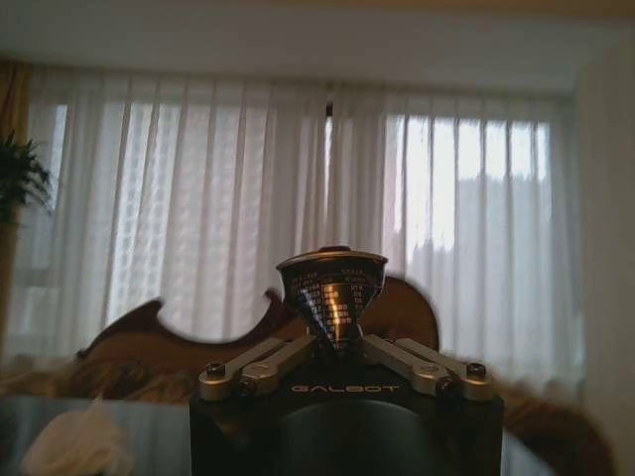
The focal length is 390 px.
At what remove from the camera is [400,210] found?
2583mm

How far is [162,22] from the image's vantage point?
75.89 inches

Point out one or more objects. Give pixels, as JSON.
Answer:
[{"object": "small dark cone-shaped cup", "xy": [332, 288]}]

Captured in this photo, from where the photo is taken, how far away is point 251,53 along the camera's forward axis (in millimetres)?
2188

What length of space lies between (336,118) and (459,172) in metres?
0.908

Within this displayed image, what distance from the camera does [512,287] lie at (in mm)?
2520

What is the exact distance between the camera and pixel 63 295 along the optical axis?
2.451 metres

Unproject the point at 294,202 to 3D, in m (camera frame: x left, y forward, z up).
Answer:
(0.129, 2.555, 0.244)

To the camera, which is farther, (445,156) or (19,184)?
(445,156)

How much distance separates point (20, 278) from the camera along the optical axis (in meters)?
2.462

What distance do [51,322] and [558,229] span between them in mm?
3347

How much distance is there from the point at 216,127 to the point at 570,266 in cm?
251.0

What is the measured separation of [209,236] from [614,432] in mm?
2347

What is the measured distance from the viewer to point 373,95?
268.4 cm

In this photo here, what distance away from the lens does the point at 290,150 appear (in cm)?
259.7

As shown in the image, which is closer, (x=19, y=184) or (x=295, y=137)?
(x=19, y=184)

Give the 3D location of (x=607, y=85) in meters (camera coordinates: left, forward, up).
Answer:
(-1.436, 1.889, 0.755)
